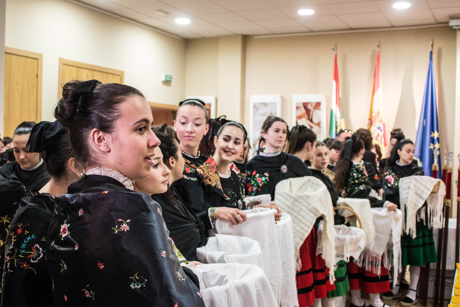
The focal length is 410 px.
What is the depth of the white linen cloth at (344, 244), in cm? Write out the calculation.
Opposite edges: (317, 241), (365, 241)
Physical size ~ 34.9 cm
Apparent size = 365 - 317 = 48 px
Distance = focal length * physical size / apparent size = 410 * 34.9 / 48 = 298.1 cm
